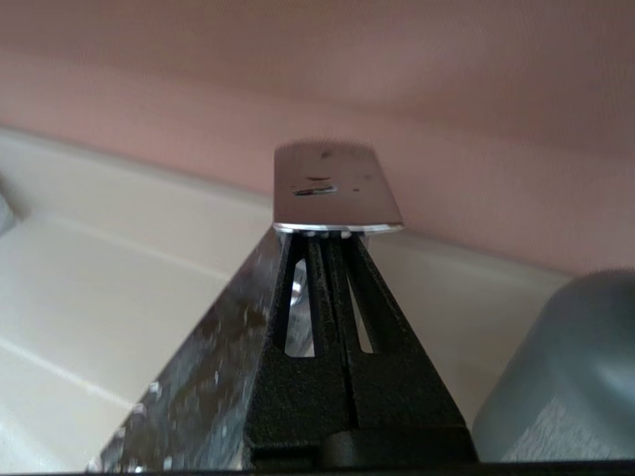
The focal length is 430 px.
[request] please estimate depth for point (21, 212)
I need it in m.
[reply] 0.39 m
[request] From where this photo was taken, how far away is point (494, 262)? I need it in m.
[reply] 0.24 m
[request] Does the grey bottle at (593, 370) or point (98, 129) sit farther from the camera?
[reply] point (98, 129)
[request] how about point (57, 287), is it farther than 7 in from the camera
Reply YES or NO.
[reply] YES
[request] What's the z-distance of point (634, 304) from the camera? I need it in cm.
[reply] 14 cm
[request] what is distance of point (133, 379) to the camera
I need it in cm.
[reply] 27 cm
